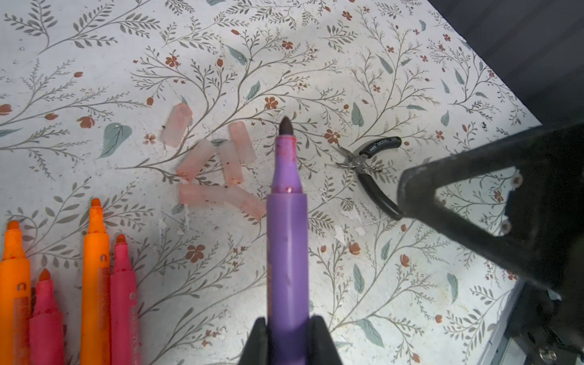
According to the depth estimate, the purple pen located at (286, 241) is 79 mm from the camera.
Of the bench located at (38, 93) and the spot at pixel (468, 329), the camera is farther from the spot at pixel (468, 329).
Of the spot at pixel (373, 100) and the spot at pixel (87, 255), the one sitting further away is the spot at pixel (373, 100).
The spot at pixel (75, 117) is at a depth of 207 mm.
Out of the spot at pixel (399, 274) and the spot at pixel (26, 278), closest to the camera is the spot at pixel (26, 278).
